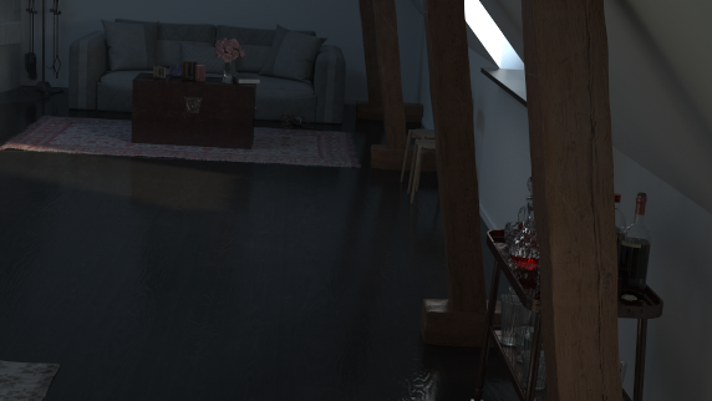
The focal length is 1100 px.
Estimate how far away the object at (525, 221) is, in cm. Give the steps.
Edge pixels: (528, 177), (536, 269)
True size ≈ 28.0 cm
Apparent size = √((536 − 528)² + (269 − 177)²) = 92 px
Depth = focal length × true size ÷ apparent size = 1100 × 28.0 ÷ 92 = 334.8 cm
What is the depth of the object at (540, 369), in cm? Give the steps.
Edge pixels: (540, 353), (545, 390)
True size ≈ 10.8 cm
Apparent size = √((545 − 540)² + (390 − 353)²) = 37 px
Depth = focal length × true size ÷ apparent size = 1100 × 10.8 ÷ 37 = 321.1 cm
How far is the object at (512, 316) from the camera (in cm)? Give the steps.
Edge pixels: (513, 294), (511, 347)
True size ≈ 17.3 cm
Apparent size = √((513 − 511)² + (347 − 294)²) = 53 px
Depth = focal length × true size ÷ apparent size = 1100 × 17.3 ÷ 53 = 359.1 cm
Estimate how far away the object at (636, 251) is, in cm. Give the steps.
Edge pixels: (639, 193), (630, 294)
True size ≈ 29.0 cm
Apparent size = √((639 − 630)² + (294 − 193)²) = 101 px
Depth = focal length × true size ÷ apparent size = 1100 × 29.0 ÷ 101 = 315.8 cm
